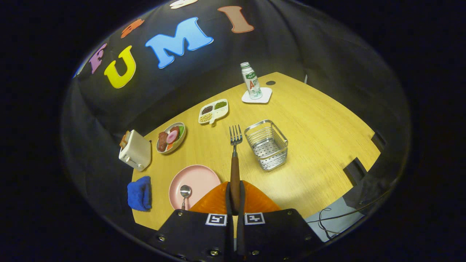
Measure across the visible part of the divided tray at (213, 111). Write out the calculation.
True size ≈ 15.6 cm
Edges: (198, 119), (228, 105)
Apparent size = √((228 - 198)² + (119 - 105)²) = 33 px
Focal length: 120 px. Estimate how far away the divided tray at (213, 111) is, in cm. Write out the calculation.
Depth = focal length × true size / apparent size = 120 × 15.6 / 33 = 56.7 cm
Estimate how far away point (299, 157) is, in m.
0.28
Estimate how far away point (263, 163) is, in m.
0.26
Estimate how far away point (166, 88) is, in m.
0.56
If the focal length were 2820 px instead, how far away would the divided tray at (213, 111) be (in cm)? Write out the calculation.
Depth = focal length × true size / apparent size = 2820 × 15.6 / 33 = 1333.1 cm
